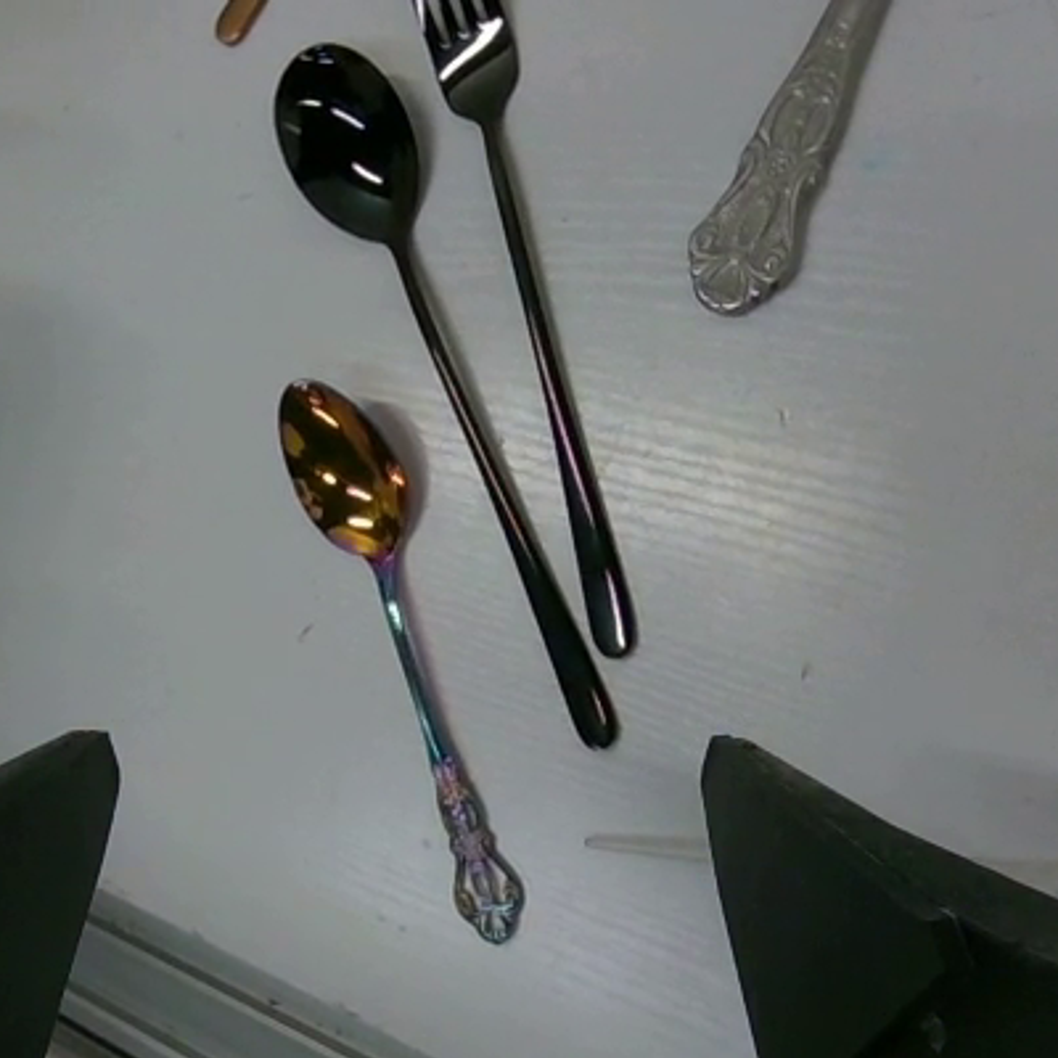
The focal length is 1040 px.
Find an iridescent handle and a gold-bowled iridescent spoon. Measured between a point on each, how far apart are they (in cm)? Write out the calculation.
Iridescent handle: pixel (488, 887), depth ≈ 28.7 cm
Gold-bowled iridescent spoon: pixel (347, 474), depth ≈ 28.7 cm
Offset in the image plane ≈ 12.0 cm
Depth offset = 28.7 − 28.7 = 0.0 cm
Distance = √(offset in the image plane² + depth offset²) = √(12.0² + 0.0²) = 12.0 cm
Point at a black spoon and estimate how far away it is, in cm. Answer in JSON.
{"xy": [347, 133], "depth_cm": 28.0}
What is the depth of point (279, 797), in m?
0.32
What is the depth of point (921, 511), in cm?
23.4
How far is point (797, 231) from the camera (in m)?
0.24
